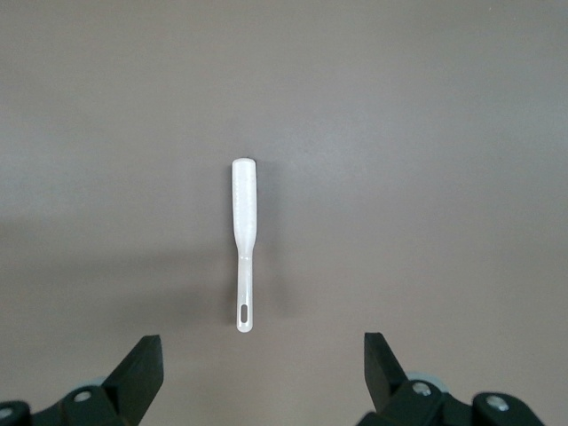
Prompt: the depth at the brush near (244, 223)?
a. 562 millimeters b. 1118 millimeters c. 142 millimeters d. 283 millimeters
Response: a

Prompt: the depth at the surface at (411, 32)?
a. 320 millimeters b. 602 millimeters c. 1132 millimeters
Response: b

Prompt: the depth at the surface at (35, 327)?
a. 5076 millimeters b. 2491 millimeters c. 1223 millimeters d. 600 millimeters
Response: d

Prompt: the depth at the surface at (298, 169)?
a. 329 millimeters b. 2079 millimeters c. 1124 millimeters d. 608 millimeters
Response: d

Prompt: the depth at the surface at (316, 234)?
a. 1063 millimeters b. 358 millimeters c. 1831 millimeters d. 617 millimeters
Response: d

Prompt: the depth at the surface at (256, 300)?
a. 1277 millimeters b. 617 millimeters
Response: b

